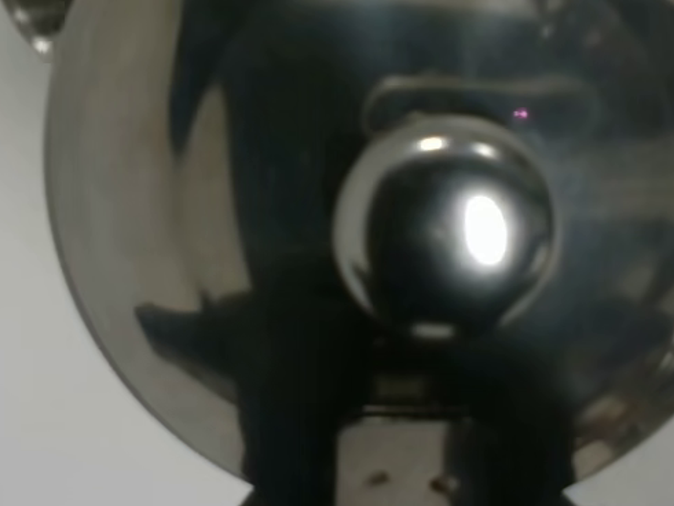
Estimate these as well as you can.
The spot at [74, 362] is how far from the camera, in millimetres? 299 mm
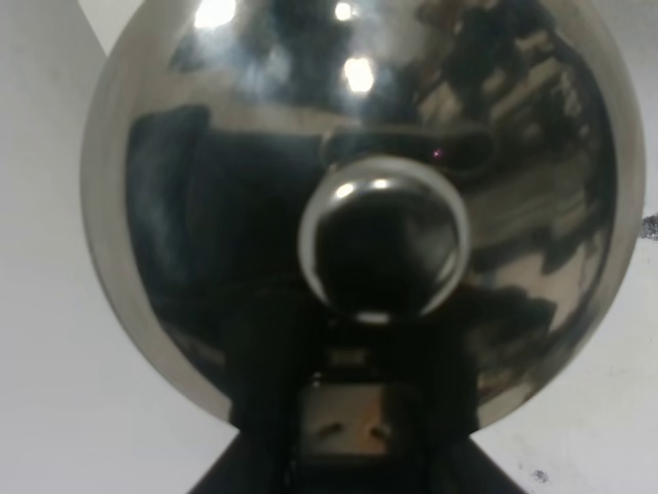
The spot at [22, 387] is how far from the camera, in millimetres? 356 mm
